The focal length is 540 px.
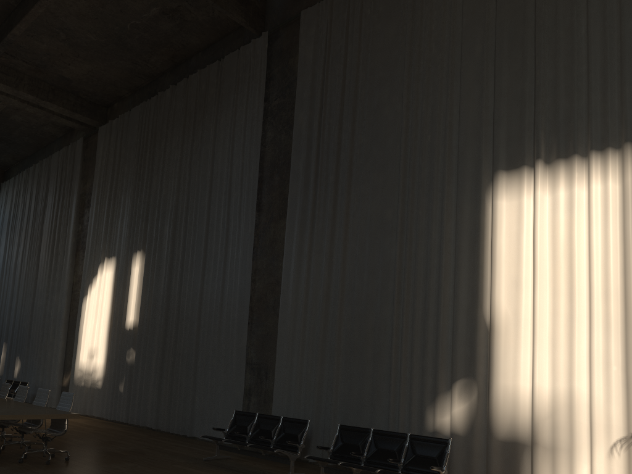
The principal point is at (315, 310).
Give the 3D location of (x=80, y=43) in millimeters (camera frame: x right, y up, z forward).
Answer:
(-5859, 6639, 13496)

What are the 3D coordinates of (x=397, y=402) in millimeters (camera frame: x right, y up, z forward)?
(1231, -1382, 8168)

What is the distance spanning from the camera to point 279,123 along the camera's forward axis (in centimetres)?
1108

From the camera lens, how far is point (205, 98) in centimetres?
1281

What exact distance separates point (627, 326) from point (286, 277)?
5741mm

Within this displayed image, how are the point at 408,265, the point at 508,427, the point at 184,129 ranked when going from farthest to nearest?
1. the point at 184,129
2. the point at 408,265
3. the point at 508,427

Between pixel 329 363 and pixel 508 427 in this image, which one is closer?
pixel 508 427

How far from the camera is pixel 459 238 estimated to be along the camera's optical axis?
772 centimetres

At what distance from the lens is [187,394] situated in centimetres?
1178

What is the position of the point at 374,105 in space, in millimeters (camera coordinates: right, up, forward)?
(989, 3478, 9198)

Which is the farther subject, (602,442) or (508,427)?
(508,427)

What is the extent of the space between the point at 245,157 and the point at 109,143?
671 cm

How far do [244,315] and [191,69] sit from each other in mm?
7044

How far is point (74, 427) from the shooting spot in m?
12.5

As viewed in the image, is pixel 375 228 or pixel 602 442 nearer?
pixel 602 442

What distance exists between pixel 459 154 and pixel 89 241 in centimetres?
1204

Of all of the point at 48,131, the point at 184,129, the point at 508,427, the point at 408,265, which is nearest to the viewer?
the point at 508,427

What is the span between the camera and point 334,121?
9736 millimetres

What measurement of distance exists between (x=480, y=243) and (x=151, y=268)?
28.4ft

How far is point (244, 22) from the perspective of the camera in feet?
37.5

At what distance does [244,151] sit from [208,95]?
2323 millimetres

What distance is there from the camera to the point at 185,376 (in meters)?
11.8

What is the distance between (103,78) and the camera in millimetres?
15067
